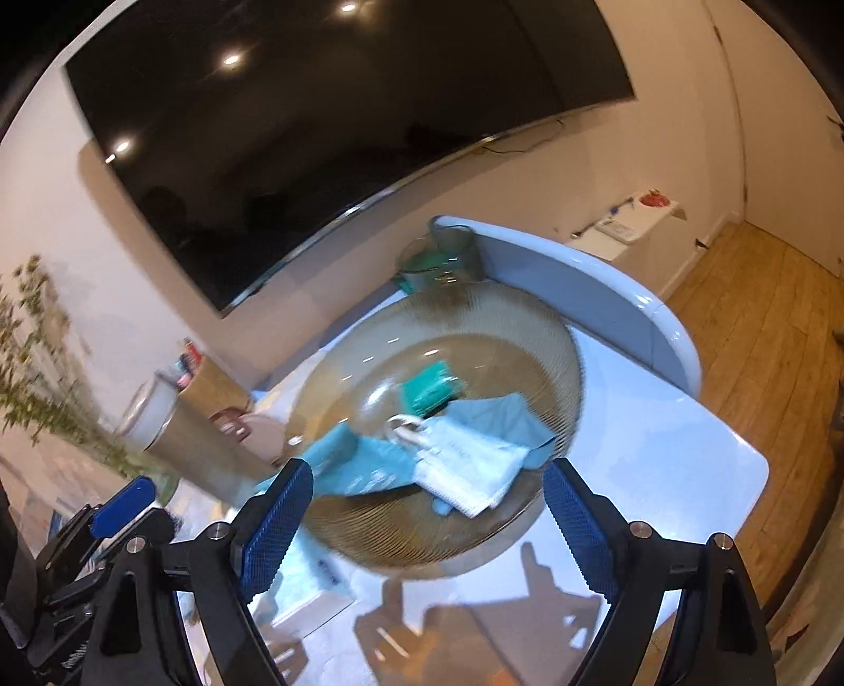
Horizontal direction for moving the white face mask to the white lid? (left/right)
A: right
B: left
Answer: B
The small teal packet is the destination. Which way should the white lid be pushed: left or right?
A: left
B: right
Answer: B
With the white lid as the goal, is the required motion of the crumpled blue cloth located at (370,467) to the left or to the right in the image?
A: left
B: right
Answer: A
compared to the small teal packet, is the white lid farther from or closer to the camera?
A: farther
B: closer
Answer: B
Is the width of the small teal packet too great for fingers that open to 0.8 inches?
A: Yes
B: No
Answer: A
